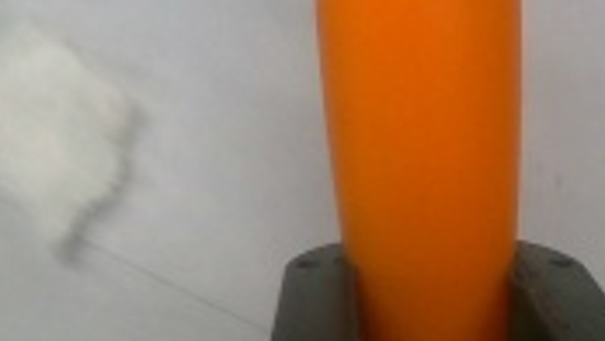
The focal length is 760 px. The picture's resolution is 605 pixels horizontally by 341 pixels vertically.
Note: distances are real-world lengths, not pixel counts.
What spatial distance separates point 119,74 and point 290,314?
0.396ft

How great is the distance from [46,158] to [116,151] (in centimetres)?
1.8

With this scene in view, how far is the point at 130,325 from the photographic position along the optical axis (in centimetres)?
17.7

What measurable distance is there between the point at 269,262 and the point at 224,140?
0.031m

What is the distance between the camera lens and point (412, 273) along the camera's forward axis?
8.9 centimetres

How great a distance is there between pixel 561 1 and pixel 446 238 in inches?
3.77

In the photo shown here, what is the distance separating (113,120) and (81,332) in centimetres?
5.1

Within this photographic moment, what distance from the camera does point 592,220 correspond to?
0.152 metres

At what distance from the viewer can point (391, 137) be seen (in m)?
0.087

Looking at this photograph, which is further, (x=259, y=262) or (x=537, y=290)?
(x=259, y=262)

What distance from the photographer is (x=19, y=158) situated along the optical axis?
0.628 feet

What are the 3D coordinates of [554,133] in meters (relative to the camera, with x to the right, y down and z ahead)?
(0.053, -0.008, 0.158)

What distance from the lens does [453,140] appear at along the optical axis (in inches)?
3.39

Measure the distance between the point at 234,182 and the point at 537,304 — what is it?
0.337 ft

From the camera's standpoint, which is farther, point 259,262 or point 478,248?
point 259,262

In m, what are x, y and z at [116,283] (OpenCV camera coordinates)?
(-0.044, 0.027, 0.180)

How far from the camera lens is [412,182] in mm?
87

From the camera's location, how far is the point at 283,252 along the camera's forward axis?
0.170m

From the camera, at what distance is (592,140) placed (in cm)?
15.6

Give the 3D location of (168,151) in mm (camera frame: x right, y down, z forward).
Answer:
(-31, -4, 183)
